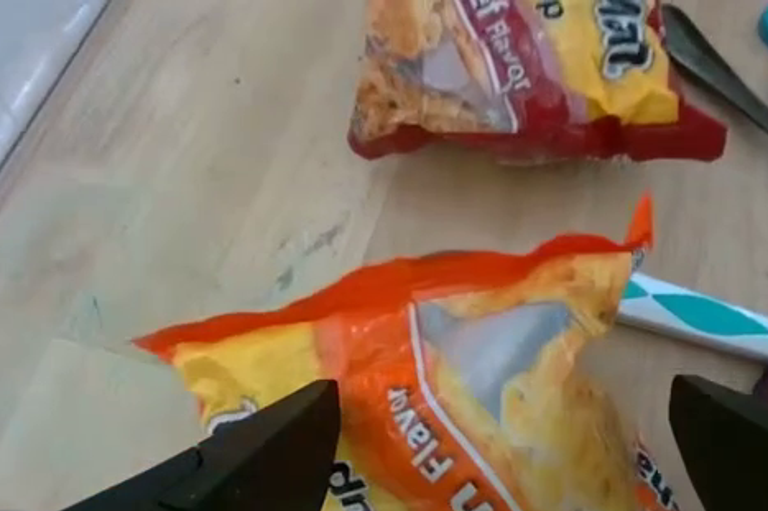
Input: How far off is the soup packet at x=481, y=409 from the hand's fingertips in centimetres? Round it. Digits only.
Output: 1
